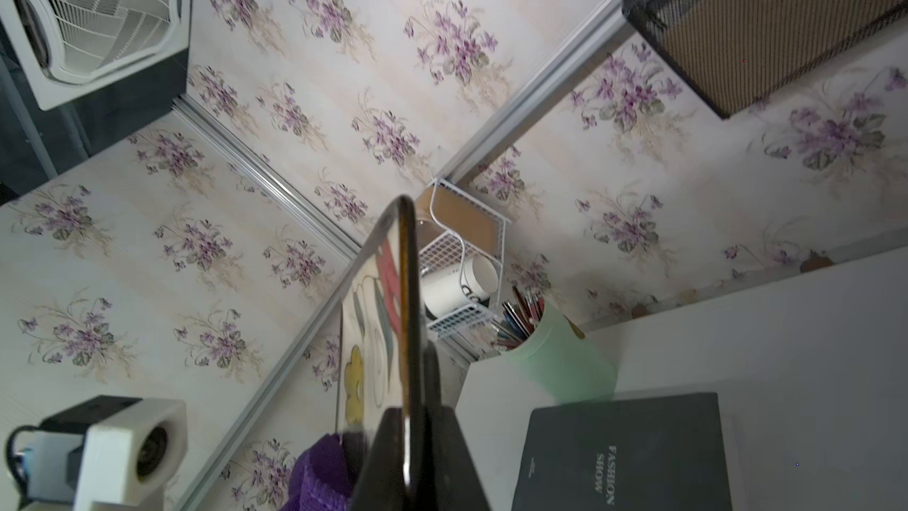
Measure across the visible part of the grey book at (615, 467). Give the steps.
Real size ≈ 26.0 cm
Edge pixels: (520, 467), (725, 467)
Apparent size = 725 - 520 = 205 px
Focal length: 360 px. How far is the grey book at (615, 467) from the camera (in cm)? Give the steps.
Depth = focal length * real size / apparent size = 360 * 26.0 / 205 = 45.7 cm
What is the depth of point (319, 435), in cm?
74.4
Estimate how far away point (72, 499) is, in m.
0.144
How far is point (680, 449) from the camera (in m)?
0.385
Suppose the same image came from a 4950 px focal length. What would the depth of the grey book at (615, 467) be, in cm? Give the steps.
Depth = focal length * real size / apparent size = 4950 * 26.0 / 205 = 627.8 cm
